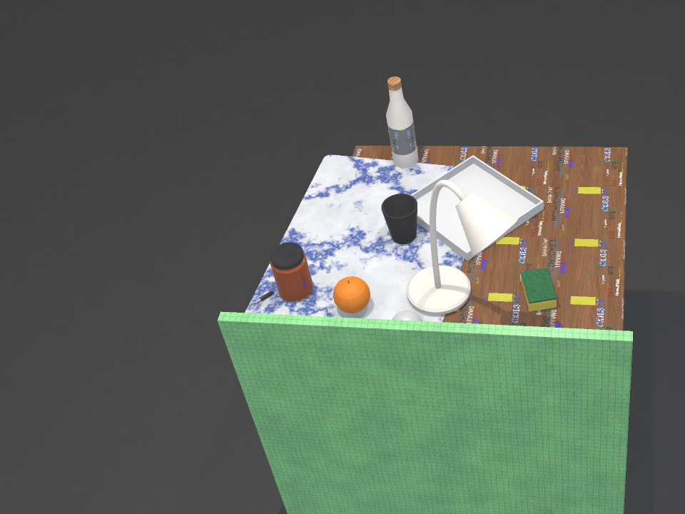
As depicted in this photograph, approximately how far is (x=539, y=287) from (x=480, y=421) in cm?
41.6

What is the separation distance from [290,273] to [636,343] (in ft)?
3.709

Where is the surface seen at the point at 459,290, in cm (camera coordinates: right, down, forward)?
(24.1, 6.9, 216.3)

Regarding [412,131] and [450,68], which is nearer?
[412,131]

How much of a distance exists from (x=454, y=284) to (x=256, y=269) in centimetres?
119.8

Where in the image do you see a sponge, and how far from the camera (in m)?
(539, 289), 2.117 m

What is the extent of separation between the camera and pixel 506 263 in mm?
2224

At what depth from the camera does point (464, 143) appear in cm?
353.6

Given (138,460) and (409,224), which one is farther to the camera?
(138,460)

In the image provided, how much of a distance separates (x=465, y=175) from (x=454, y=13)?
1837 millimetres

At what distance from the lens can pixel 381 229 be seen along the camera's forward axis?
2355 millimetres

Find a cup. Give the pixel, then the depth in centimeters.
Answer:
(401, 217), 224.1 centimeters

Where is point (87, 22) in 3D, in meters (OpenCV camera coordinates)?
(-1.088, -0.999, 4.499)

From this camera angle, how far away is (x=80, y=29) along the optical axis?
4.465m

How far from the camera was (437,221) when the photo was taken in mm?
2340

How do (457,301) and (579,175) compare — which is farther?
(579,175)

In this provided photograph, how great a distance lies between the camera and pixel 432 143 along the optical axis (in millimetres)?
3562

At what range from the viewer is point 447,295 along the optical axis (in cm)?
215.8

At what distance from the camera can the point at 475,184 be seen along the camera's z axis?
2407 mm
